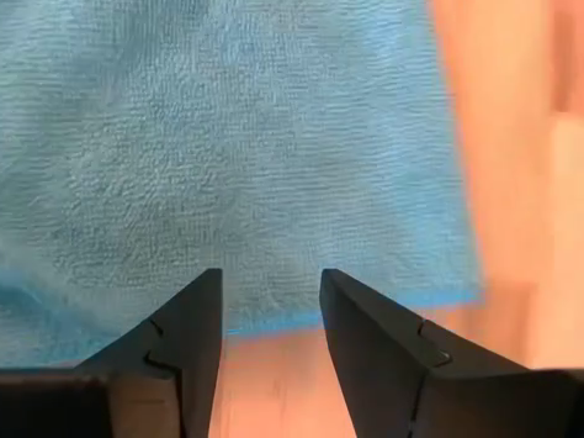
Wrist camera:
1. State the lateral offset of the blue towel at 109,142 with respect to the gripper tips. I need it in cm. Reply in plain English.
Measured left/right from the fingertips, the blue towel at 109,142 sits 5.2 centimetres to the left.
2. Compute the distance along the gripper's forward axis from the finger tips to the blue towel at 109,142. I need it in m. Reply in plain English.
Along the gripper's pointing direction, the blue towel at 109,142 lies ahead of the fingertips by 0.028 metres.
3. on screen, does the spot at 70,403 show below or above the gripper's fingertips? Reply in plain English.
The spot at 70,403 appears below the gripper's fingertips in the photo.
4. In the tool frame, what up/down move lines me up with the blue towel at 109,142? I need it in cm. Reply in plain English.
In the gripper's frame, the vertical correction needed to align with the blue towel at 109,142 is 3.6 centimetres up.
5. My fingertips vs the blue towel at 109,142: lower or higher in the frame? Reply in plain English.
The fingertips are lower in the frame.
